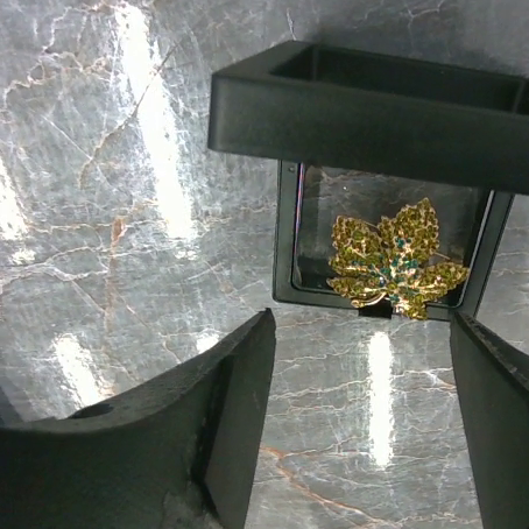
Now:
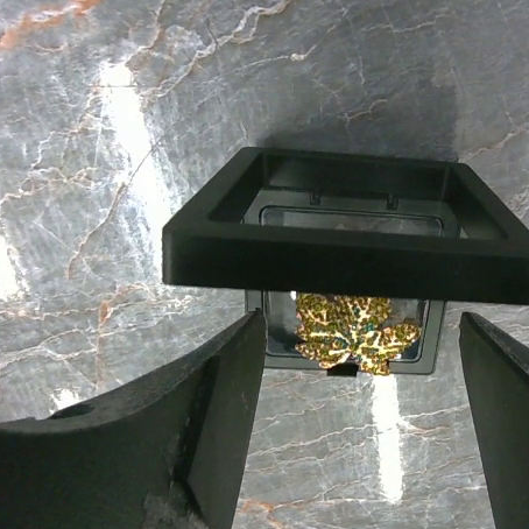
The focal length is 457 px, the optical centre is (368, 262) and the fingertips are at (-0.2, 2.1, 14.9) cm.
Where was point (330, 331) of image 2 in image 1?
[367, 265]
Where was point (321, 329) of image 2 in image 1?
[358, 262]
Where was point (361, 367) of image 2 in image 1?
[397, 309]
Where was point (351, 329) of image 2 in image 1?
[391, 264]
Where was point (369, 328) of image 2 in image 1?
[412, 264]
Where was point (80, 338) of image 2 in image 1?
[91, 257]
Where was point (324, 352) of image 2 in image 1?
[358, 289]
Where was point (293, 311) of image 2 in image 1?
[328, 240]
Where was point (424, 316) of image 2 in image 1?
[473, 258]
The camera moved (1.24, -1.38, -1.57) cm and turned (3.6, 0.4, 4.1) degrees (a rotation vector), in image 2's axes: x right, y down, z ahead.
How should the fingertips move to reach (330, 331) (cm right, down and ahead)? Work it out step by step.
In image 1: (367, 265)
Lens distortion: small
Without the rotation = (367, 265) rotated by (-3.6, -0.4, -4.1) degrees = (365, 294)
Shift in y = 294 − 331 = -37 px
Pixels from centre = 294 − 262 = 32 px
Depth = (focal length × move down − pixels from centre × move ahead) / shift = (457 × (-1.38) − 32 × (-1.57)) / (-37) = (-630.66 − (-50.24)) / (-37) = -580.42 / (-37) = 15.7 cm
Right of the camera = (x − centre x) × depth / focal length = (330 − 368) × 15.7 / 457 = -1.3 cm
Down from the camera = (y − centre y) × depth / focal length = (331 − 262) × 15.7 / 457 = 2.4 cm
Offset = (right, down, depth) − fingertips = (-1.3, 2.4, 15.7) − (-0.2, 2.1, 14.9) = (-1.1, 0.3, 0.8) cm
Is that point where the fingertips would close? yes
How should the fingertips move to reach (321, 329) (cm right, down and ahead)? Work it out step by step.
In image 1: (358, 262)
Lens distortion: small
Without the rotation = (358, 262) rotated by (-3.6, -0.4, -4.1) degrees = (356, 292)
Shift in y = 292 − 329 = -37 px
Pixels from centre = 292 − 262 = 30 px
Depth = (focal length × move down − pixels from centre × move ahead) / shift = (457 × (-1.38) − 30 × (-1.57)) / (-37) = (-630.66 − (-47.1)) / (-37) = -583.56 / (-37) = 15.8 cm
Right of the camera = (x − centre x) × depth / focal length = (321 − 368) × 15.8 / 457 = -1.6 cm
Down from the camera = (y − centre y) × depth / focal length = (329 − 262) × 15.8 / 457 = 2.3 cm
Offset = (right, down, depth) − fingertips = (-1.6, 2.3, 15.8) − (-0.2, 2.1, 14.9) = (-1.4, 0.2, 0.9) cm
Is that point where the fingertips would close? yes
